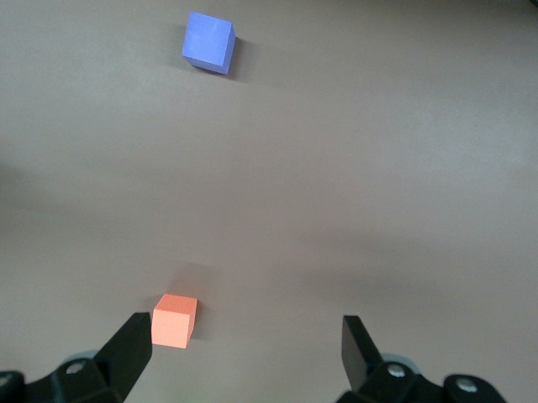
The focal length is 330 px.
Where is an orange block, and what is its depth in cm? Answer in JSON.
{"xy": [174, 312], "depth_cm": 53.2}
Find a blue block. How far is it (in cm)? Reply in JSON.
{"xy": [210, 35], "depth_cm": 45.1}
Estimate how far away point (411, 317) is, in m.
0.60
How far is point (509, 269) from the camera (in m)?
0.59
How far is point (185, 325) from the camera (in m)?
0.54
